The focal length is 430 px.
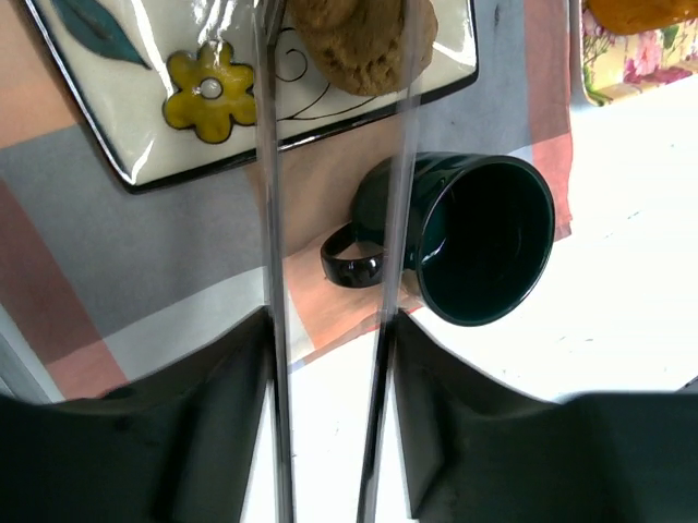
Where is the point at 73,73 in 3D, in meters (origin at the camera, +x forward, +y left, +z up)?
(0.181, 0.118, 0.083)

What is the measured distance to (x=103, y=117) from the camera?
19.0 cm

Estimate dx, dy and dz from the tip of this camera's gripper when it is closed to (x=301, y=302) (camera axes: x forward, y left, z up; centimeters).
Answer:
(12.2, 2.4, -0.5)

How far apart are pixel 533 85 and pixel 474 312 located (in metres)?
0.176

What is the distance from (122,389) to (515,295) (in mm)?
209

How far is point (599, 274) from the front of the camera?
397 mm

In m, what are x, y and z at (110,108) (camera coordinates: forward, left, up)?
(0.190, 0.107, 0.072)

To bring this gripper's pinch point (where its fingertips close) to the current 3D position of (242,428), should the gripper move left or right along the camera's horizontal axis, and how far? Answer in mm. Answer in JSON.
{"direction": "left", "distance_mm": 21}

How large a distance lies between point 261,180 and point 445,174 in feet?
0.337

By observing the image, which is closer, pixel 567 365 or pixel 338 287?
pixel 338 287

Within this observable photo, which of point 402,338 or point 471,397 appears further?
point 402,338

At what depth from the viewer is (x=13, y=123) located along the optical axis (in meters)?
0.187

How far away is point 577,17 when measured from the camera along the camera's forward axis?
0.289 meters

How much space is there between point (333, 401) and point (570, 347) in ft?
0.825

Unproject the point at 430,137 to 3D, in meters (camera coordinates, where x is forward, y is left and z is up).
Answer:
(0.276, -0.052, 0.084)

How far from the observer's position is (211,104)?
8.25 inches

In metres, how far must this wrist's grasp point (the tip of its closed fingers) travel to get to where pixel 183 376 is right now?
0.070

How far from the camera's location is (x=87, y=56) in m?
0.182

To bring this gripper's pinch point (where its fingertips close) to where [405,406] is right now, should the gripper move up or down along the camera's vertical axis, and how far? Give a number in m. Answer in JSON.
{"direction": "down", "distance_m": 0.020}

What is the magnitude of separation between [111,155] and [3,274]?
0.261 ft

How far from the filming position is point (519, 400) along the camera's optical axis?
2.88 inches

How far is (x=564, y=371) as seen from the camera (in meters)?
0.420

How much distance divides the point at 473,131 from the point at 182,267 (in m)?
0.206

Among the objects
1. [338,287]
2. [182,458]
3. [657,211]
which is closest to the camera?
[182,458]

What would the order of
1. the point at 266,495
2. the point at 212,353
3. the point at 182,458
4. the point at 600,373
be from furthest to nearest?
the point at 600,373 > the point at 266,495 > the point at 212,353 > the point at 182,458

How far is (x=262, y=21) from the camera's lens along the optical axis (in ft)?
0.690

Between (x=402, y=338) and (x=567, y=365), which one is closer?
(x=402, y=338)
